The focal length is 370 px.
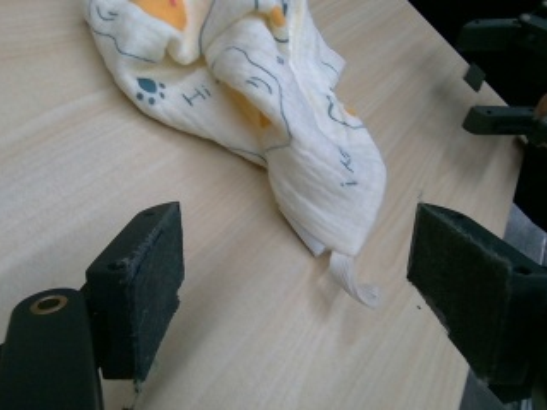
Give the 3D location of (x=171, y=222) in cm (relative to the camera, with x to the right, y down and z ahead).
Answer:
(-2.6, 0.5, 9.3)

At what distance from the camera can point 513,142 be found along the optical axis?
14.54 inches

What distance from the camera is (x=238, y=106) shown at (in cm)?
17.7

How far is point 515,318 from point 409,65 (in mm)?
315

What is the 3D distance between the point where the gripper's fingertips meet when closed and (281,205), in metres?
0.064

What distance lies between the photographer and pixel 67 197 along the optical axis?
0.139m

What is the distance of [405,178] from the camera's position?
255 mm

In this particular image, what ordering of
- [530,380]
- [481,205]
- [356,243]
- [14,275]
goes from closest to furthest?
[530,380]
[14,275]
[356,243]
[481,205]

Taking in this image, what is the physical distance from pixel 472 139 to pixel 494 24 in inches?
3.60

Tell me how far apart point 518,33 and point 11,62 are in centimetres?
34.3

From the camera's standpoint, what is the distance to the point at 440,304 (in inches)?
3.51

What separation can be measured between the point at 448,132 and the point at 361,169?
0.574 feet

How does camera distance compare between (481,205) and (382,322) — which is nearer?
(382,322)

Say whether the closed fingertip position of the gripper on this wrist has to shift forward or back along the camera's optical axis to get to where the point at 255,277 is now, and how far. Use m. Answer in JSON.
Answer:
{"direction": "forward", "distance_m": 0.051}

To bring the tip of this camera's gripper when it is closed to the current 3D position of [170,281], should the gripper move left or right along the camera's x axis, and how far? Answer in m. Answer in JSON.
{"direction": "left", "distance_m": 0.033}

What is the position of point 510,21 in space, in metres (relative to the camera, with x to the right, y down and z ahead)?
(0.186, -0.145, 0.294)

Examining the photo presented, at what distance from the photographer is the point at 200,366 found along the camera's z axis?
0.137 m

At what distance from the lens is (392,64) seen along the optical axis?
32.2 centimetres

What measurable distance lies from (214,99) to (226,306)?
96 millimetres

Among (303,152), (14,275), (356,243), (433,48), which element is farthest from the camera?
(433,48)

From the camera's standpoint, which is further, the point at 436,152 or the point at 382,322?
the point at 436,152

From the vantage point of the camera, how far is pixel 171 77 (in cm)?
17.9

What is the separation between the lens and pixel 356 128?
0.208 meters

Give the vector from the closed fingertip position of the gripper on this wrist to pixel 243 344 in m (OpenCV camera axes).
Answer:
(-0.019, 0.048, 0.035)

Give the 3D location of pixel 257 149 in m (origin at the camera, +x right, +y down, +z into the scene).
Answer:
(-0.008, -0.027, 0.180)

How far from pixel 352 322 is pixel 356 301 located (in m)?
0.011

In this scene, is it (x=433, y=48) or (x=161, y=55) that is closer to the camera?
(x=161, y=55)
